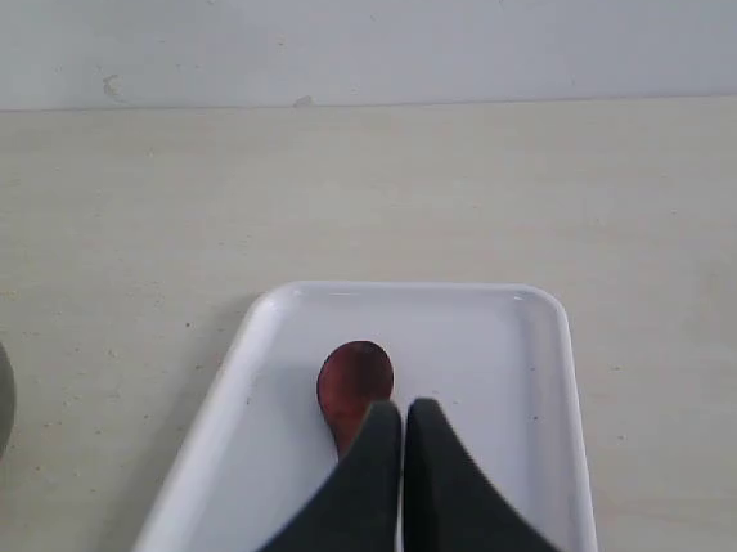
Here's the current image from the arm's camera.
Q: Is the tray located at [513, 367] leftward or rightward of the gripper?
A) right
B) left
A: A) right
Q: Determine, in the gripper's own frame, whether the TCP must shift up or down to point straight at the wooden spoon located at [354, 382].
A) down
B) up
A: A) down
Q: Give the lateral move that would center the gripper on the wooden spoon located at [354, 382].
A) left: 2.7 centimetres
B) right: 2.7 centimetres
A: A) left: 2.7 centimetres
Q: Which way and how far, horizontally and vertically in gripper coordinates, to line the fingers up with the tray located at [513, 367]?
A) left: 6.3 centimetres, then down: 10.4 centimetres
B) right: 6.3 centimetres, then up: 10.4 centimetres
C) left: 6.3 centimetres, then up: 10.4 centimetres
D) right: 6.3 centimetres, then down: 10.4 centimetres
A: D) right: 6.3 centimetres, then down: 10.4 centimetres
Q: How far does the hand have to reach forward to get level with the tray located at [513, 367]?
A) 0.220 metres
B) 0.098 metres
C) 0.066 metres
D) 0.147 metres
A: A) 0.220 metres
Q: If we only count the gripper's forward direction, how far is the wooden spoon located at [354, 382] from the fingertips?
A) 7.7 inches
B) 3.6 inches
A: A) 7.7 inches
